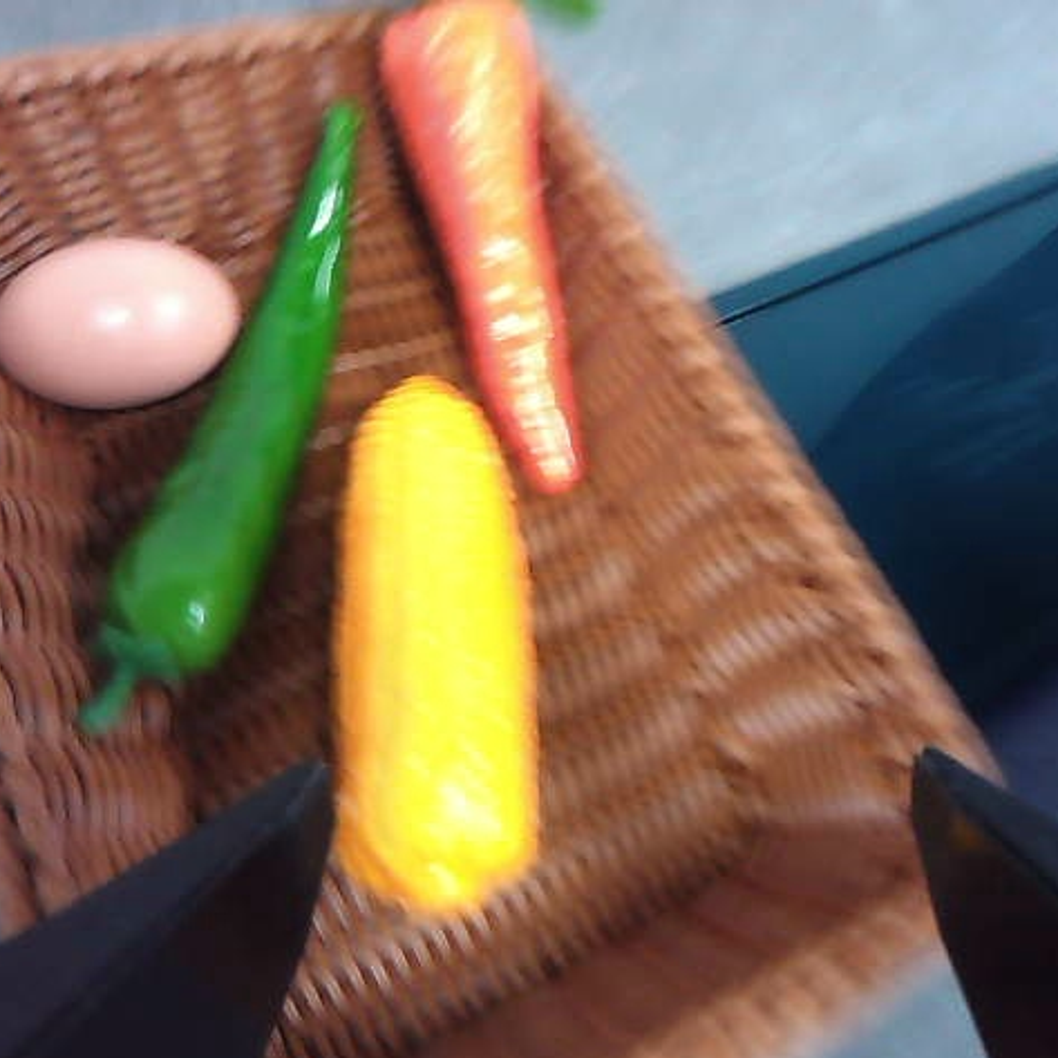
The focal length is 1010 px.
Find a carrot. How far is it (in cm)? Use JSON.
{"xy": [486, 224], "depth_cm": 28.9}
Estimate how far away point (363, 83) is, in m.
0.314
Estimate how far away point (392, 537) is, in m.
0.246
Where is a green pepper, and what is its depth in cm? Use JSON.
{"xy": [240, 484], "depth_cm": 25.7}
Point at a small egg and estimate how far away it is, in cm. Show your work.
Pixel: (110, 318)
Edge pixels: (115, 238), (115, 408)
Apparent span = 408 - 238 = 170 px
True span ≈ 4.4 cm
Distance = focal length * true span / apparent span = 1010 * 4.4 / 170 = 26.1 cm
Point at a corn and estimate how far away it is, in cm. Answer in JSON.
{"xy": [430, 647], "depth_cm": 23.1}
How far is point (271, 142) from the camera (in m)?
0.314
